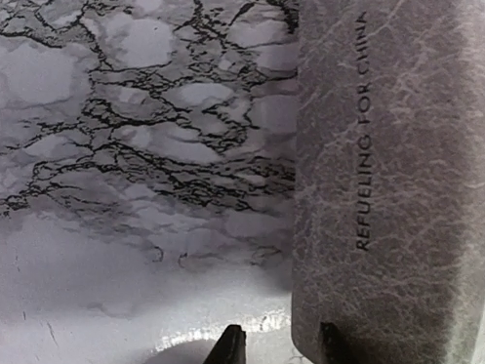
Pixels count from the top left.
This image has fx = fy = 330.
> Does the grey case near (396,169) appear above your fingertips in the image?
Yes.
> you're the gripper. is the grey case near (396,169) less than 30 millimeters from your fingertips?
No.
